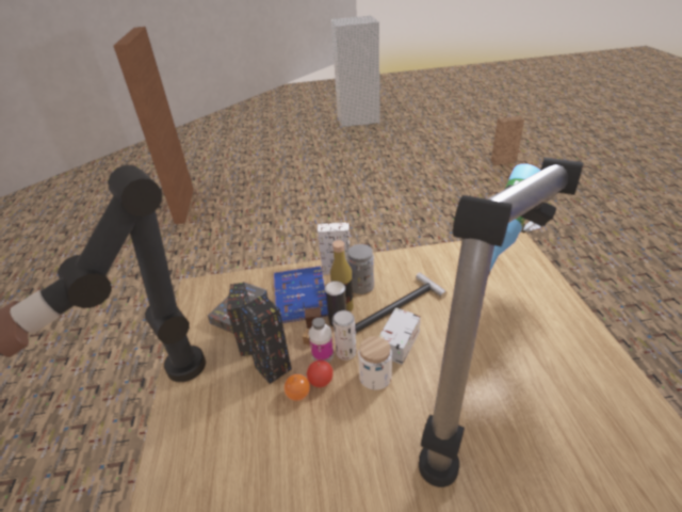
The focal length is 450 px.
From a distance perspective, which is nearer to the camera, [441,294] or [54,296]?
[54,296]

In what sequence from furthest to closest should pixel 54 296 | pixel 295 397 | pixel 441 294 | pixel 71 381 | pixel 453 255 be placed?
pixel 71 381
pixel 453 255
pixel 441 294
pixel 295 397
pixel 54 296

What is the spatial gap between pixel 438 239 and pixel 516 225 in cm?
156.2

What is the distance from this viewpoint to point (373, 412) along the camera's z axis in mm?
1042

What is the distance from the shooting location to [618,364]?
1.10m

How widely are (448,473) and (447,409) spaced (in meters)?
0.19

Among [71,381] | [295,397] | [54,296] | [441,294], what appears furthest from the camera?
[71,381]

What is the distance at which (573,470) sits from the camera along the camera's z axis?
908 mm

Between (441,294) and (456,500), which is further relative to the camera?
(441,294)

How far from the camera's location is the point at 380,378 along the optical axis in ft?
3.47

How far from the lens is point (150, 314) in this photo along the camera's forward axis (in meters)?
1.05

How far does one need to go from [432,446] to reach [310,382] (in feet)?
1.15

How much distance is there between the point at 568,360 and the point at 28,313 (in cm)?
119.8

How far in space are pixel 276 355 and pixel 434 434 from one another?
0.43m

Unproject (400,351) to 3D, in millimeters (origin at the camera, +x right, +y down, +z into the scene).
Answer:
(147, 238, 1117)

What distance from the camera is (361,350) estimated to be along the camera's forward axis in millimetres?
1044

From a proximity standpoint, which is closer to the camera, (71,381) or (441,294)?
(441,294)

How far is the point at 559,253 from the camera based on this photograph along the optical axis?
2.44 meters

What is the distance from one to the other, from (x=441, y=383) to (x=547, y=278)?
75.9cm

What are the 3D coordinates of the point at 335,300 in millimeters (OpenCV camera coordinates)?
(-16, 117, 1188)

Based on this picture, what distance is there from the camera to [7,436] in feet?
5.76

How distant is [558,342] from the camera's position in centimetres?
116.9

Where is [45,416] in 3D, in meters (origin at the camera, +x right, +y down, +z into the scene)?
(-1.200, 0.651, 1.818)
